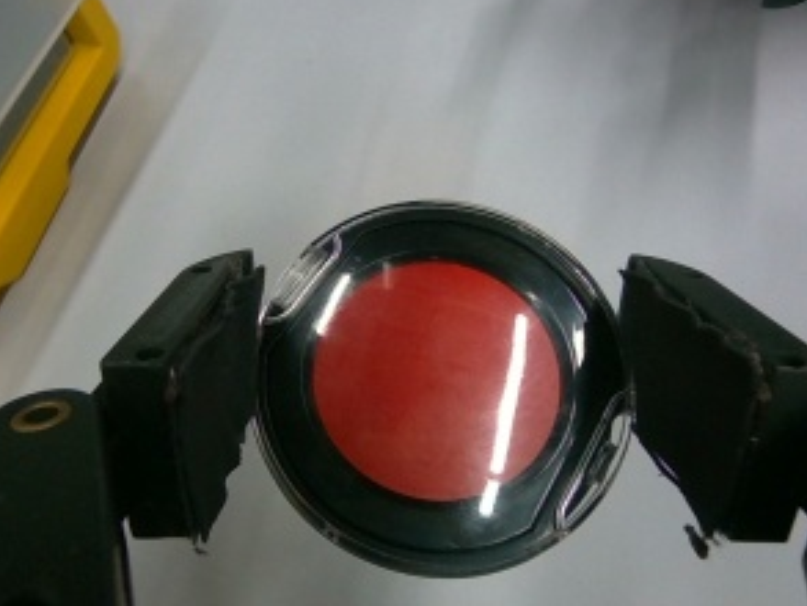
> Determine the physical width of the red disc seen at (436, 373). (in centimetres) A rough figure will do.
3 centimetres
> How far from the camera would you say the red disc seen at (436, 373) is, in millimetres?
85 millimetres
